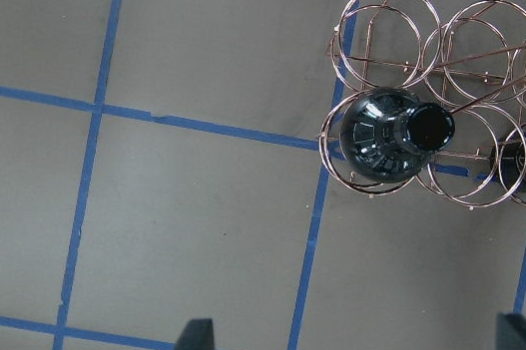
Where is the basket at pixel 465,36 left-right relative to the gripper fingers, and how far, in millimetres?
The lateral offset of the basket at pixel 465,36 from the gripper fingertips is 145 mm right.
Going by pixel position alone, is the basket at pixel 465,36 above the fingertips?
Yes.
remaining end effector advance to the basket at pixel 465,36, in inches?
The basket at pixel 465,36 lies ahead of the gripper tips, along the gripper axis, by 13.7 in.
